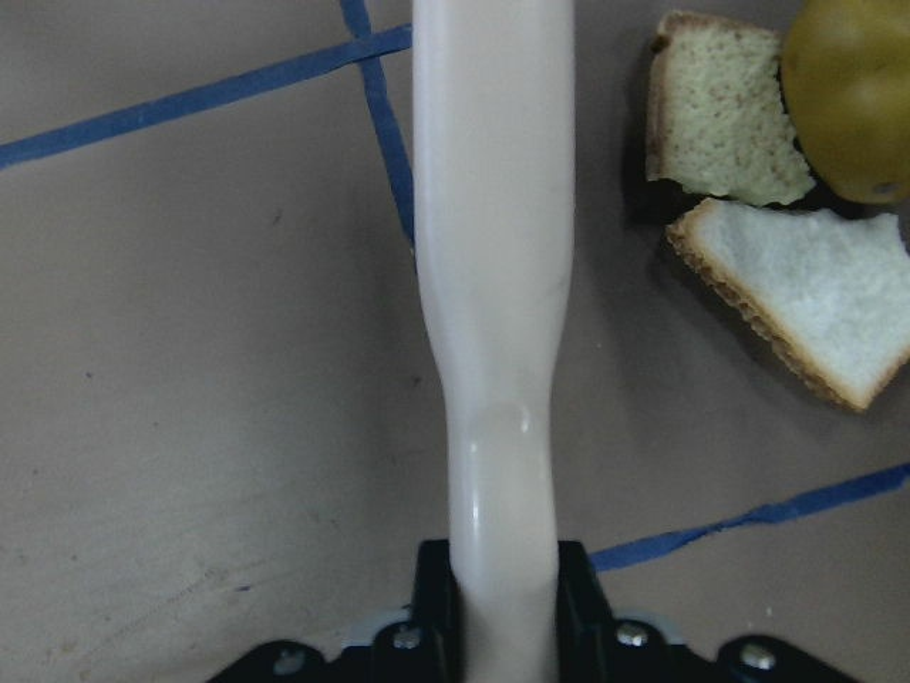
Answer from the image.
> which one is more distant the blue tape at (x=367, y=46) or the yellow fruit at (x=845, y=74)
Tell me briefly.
Farther: the blue tape
